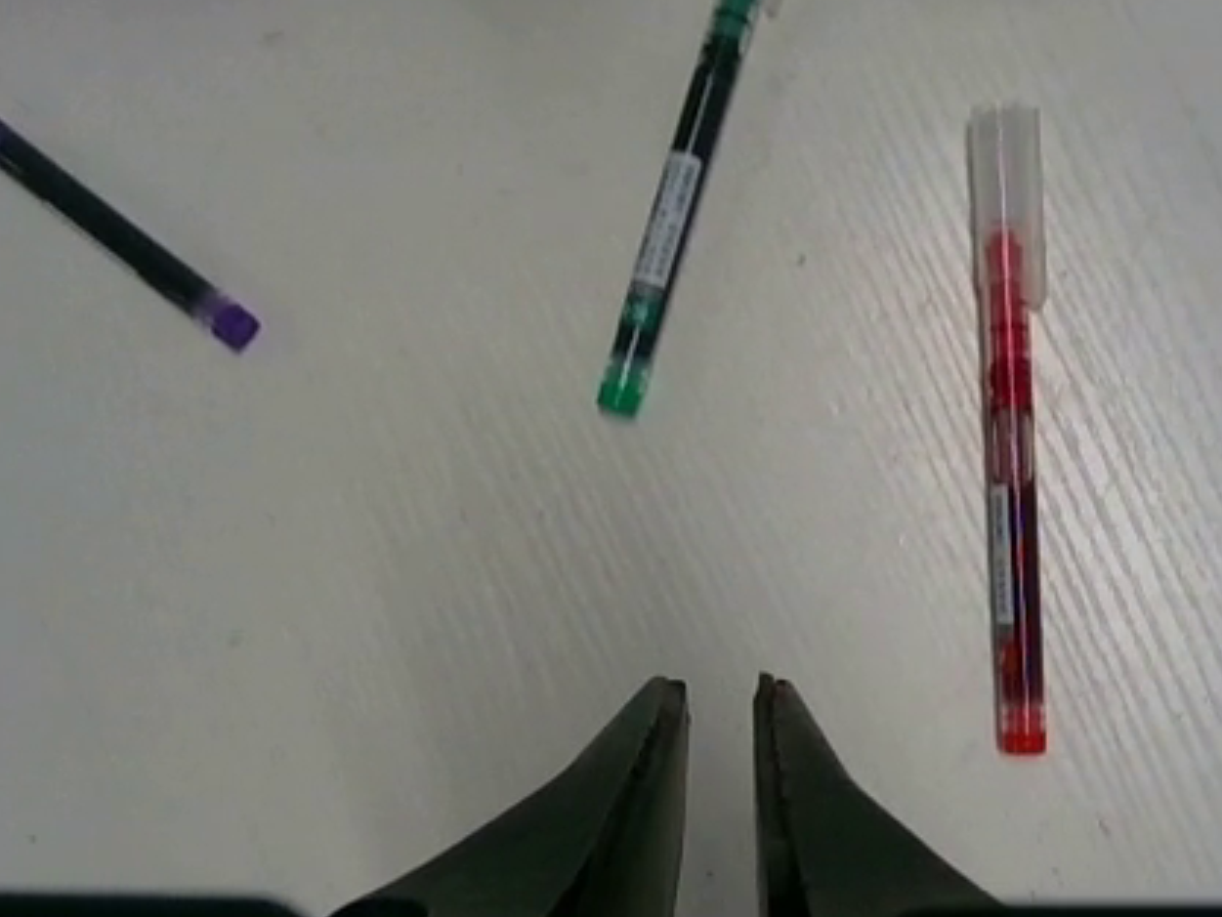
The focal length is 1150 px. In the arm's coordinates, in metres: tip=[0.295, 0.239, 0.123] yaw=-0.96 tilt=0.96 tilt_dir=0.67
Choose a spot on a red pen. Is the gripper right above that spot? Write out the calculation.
Red pen: at (1009, 446)
Where the gripper would land: (781, 687)
Offset right in the image ≈ 0.050 m
Offset up in the image ≈ 0.052 m
Image right, in the arm's axes = (cos(yaw), sin(yaw)) = (cos(-0.96), sin(-0.96)) = (0.574, -0.819)
Image up, in the arm's axes = (-sin(yaw), cos(yaw)) = (0.819, 0.574)
Move = offset right × image right + offset up × image up = 0.050 × (0.574, -0.819) + 0.052 × (0.819, 0.574) = (0.071, -0.011) m
Target = tip + move = (0.295, 0.239) + (0.071, -0.011) = (0.366, 0.228) m
Distance to move = √(0.071² + (-0.011)²) = 0.072 m
Lined up (within 0.02 m)? 0.072 ≥ 0.02, so no
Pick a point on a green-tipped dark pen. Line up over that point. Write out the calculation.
Green-tipped dark pen: at (681, 183)
Where the gripper would land: (781, 687)
Offset right in the image ≈ -0.023 m
Offset up in the image ≈ 0.112 m
Image right, in the arm's axes = (cos(yaw), sin(yaw)) = (cos(-0.96), sin(-0.96)) = (0.574, -0.819)
Image up, in the arm's axes = (-sin(yaw), cos(yaw)) = (0.819, 0.574)
Move = offset right × image right + offset up × image up = -0.023 × (0.574, -0.819) + 0.112 × (0.819, 0.574) = (0.079, 0.083) m
Target = tip + move = (0.295, 0.239) + (0.079, 0.083) = (0.374, 0.322) m
Distance to move = √(0.079² + 0.083²) = 0.115 m
Lined up to begin with (within 0.02 m)? 0.115 ≥ 0.02, so no
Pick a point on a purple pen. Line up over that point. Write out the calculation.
Purple pen: at (80, 197)
Where the gripper would land: (781, 687)
Offset right in the image ≈ -0.170 m
Offset up in the image ≈ 0.116 m
Image right, in the arm's axes = (cos(yaw), sin(yaw)) = (cos(-0.96), sin(-0.96)) = (0.574, -0.819)
Image up, in the arm's axes = (-sin(yaw), cos(yaw)) = (0.819, 0.574)
Move = offset right × image right + offset up × image up = -0.170 × (0.574, -0.819) + 0.116 × (0.819, 0.574) = (-0.003, 0.206) m
Target = tip + move = (0.295, 0.239) + (-0.003, 0.206) = (0.292, 0.445) m
Distance to move = √((-0.003)² + 0.206²) = 0.206 m
Lined up to begin with (within 0.02 m)? 0.206 ≥ 0.02, so no
